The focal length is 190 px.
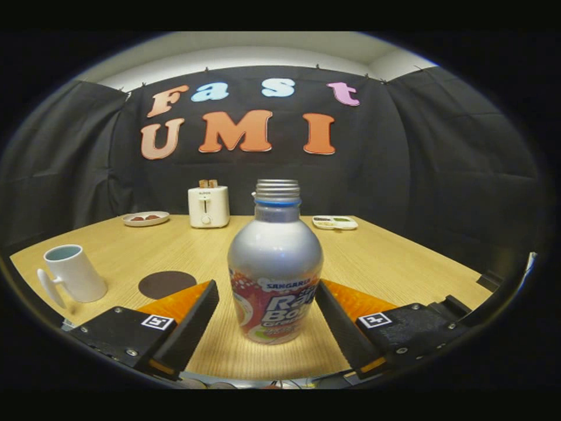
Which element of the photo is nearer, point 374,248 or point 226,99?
point 374,248

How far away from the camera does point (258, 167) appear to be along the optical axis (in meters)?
0.874

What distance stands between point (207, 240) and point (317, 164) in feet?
2.086

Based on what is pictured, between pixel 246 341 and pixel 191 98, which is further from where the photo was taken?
pixel 191 98

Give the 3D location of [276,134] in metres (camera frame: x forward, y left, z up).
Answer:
(0.847, 0.014, 0.425)

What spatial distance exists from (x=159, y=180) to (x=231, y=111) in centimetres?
58.2

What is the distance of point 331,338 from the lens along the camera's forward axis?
157 mm

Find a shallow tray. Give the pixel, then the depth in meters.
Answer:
(335, 222), 0.698 meters

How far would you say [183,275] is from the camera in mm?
299

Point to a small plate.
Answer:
(145, 218)

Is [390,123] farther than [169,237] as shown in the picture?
Yes

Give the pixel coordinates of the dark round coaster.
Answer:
(166,283)

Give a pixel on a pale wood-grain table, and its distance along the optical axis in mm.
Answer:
[384,257], 390 mm

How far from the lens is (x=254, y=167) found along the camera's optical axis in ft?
2.867

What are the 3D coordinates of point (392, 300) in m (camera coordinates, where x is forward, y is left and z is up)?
(0.217, -0.179, -0.156)

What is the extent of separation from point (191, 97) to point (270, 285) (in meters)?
1.168

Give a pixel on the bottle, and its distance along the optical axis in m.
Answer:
[274,263], 0.114 m

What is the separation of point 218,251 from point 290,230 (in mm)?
367

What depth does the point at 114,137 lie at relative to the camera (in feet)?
2.539

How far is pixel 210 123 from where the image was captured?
833 mm

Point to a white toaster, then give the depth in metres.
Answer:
[208,206], 0.653 metres

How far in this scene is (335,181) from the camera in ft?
2.880

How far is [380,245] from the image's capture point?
1.567 ft
